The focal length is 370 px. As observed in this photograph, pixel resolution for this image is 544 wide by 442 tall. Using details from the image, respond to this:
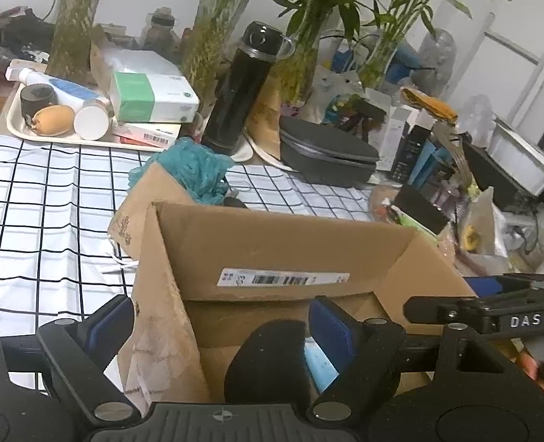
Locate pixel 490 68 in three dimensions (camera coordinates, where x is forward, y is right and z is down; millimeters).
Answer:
(1202, 900, -595)

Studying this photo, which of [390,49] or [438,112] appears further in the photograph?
[438,112]

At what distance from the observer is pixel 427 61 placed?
1.362 meters

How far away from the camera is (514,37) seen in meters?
1.088

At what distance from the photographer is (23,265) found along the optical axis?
305 millimetres

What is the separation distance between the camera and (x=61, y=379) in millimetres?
65

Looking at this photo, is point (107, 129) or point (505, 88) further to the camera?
point (505, 88)

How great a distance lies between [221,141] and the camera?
0.632m

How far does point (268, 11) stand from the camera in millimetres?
1092

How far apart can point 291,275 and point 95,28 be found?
0.628 m

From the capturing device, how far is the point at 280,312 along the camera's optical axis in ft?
1.068

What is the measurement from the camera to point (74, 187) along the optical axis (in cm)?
42.2

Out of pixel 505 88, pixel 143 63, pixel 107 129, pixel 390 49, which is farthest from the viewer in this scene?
pixel 505 88

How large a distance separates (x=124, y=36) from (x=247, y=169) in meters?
0.640

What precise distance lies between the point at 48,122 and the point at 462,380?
1.839ft

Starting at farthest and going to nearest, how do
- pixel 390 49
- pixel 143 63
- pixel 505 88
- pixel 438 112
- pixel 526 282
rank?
pixel 505 88 > pixel 438 112 > pixel 390 49 > pixel 143 63 > pixel 526 282

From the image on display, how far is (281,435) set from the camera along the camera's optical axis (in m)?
0.055

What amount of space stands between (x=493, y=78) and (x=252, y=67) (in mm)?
1168

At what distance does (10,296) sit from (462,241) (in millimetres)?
838

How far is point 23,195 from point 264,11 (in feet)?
3.346

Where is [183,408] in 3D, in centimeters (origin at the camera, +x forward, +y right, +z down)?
(6.0, -1.5, 3.5)

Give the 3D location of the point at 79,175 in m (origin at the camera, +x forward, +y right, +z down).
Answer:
(0.445, -0.257, -0.062)

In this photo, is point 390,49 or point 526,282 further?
point 390,49
